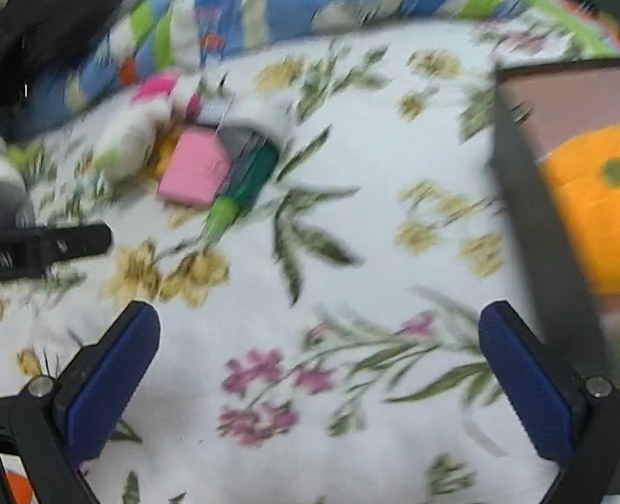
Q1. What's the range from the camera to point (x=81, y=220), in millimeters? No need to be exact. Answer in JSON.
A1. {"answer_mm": 476}

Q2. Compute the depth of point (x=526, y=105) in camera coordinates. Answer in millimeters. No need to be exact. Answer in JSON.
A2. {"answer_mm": 293}

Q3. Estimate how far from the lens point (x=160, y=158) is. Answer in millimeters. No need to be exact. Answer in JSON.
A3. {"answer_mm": 469}

